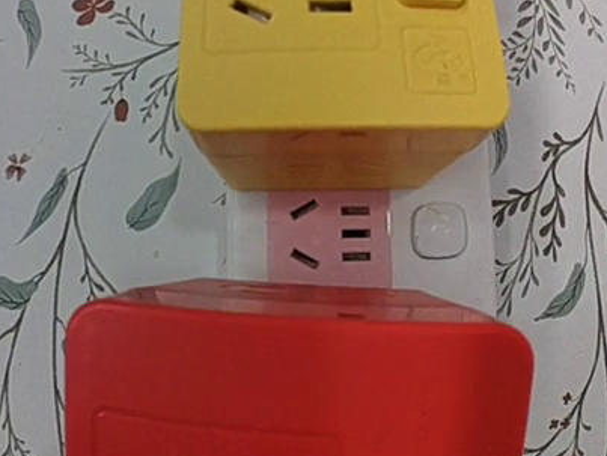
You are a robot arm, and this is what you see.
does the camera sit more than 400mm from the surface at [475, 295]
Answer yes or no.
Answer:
No
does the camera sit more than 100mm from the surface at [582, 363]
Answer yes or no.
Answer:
Yes
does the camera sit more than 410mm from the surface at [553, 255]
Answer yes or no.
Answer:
No
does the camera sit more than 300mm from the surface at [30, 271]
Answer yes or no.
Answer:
No
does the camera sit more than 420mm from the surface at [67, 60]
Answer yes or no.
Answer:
No
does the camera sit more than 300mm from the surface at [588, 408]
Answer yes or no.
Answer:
No
